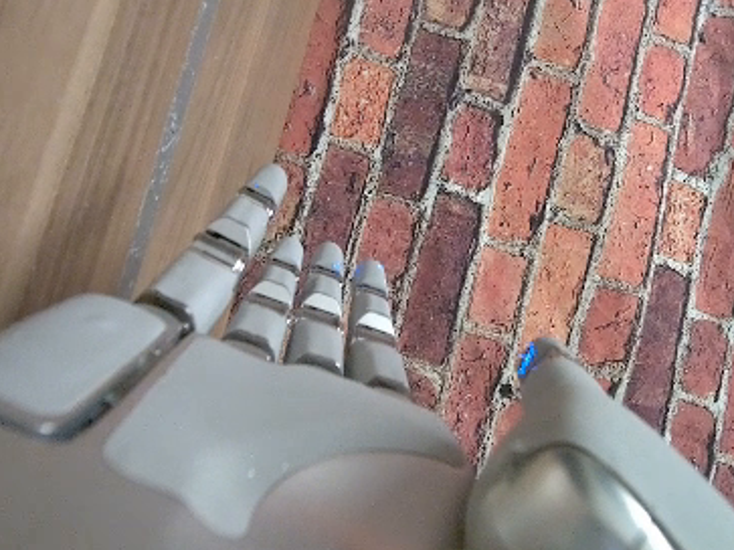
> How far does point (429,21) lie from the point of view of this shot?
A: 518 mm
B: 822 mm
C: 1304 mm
A
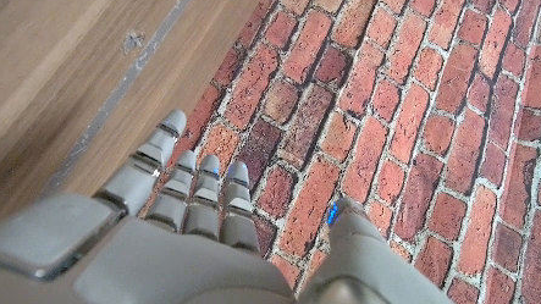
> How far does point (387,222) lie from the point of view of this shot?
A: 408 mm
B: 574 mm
B
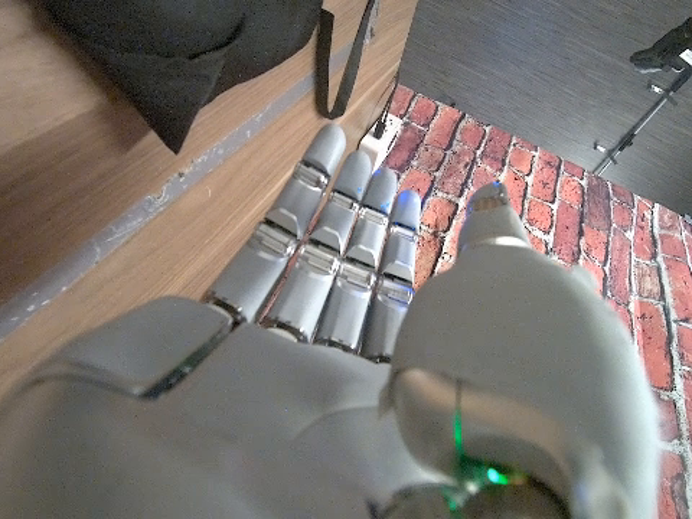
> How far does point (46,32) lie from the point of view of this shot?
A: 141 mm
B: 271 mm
A
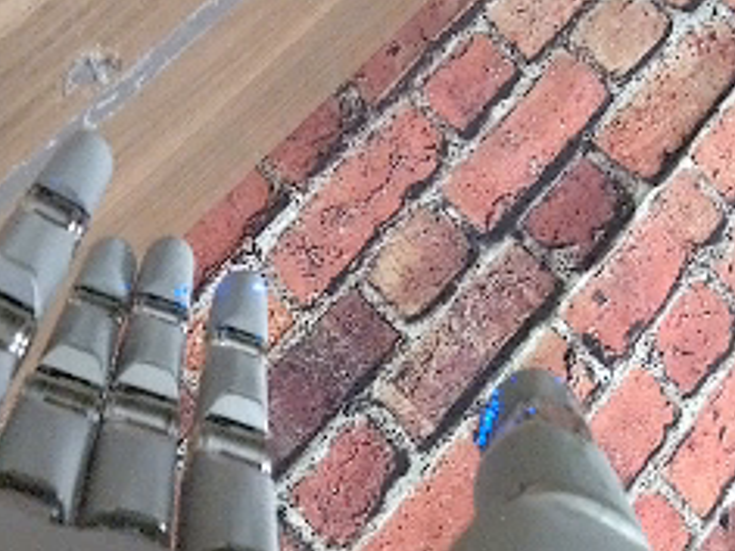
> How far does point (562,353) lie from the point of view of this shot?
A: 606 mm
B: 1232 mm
A
